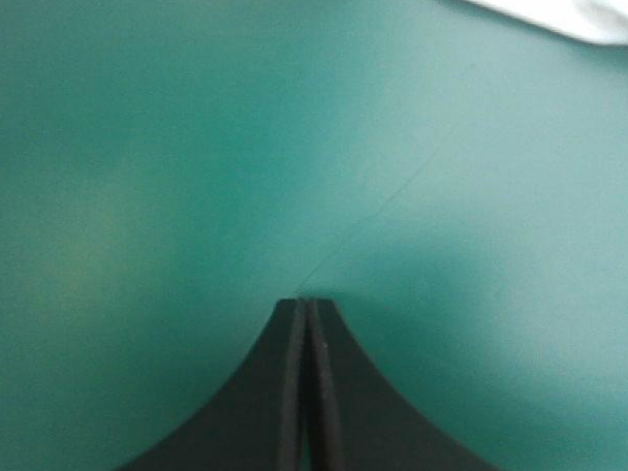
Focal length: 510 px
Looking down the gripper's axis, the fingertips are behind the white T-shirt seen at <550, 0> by 0.018 m.
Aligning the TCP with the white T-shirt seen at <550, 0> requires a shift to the right.
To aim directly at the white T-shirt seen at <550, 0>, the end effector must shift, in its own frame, up.
